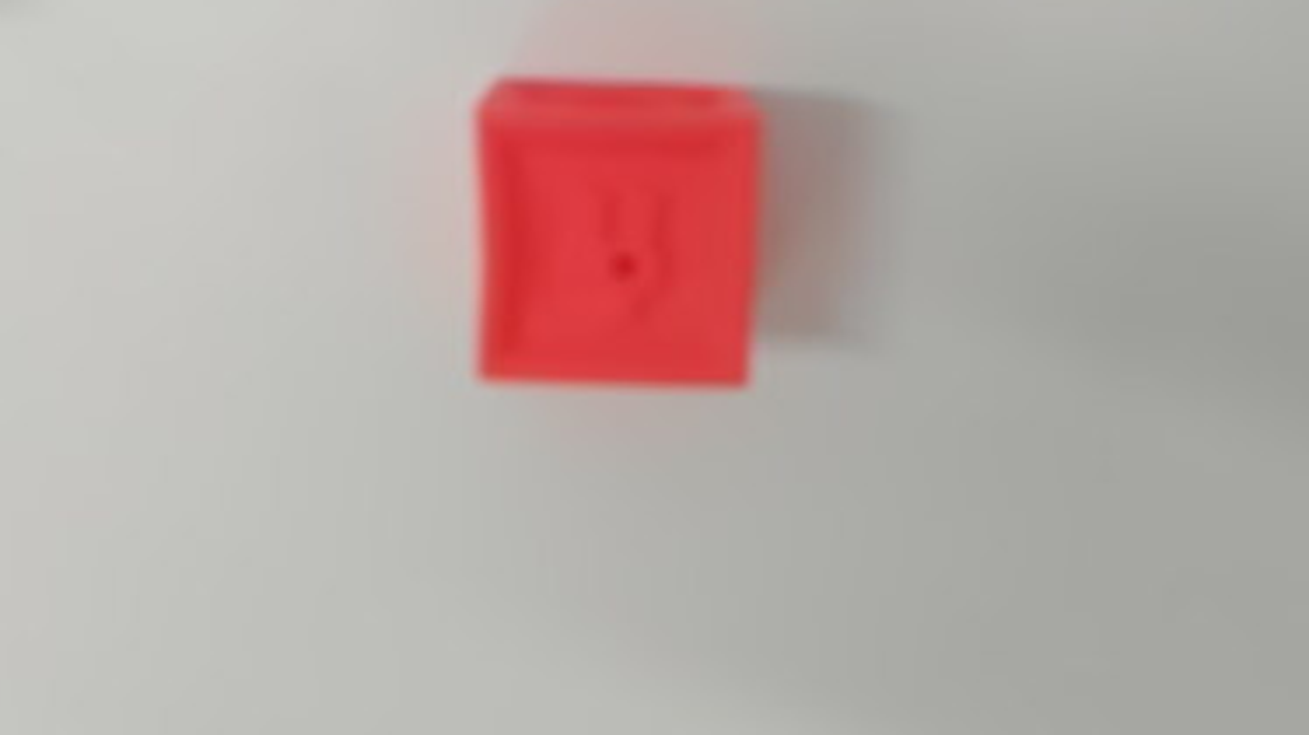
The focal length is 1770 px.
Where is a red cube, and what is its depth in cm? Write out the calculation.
Pixel: (621, 190)
Edges: (488, 230), (754, 237)
Size in the image = sqrt((754 - 488)**2 + (237 - 230)**2) = 266 px
Real size ~ 5.1 cm
Depth = focal length * real size / size in the image = 1770 * 5.1 / 266 = 33.9 cm
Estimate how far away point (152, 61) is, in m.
0.377
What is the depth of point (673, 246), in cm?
34.4
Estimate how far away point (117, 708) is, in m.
0.420
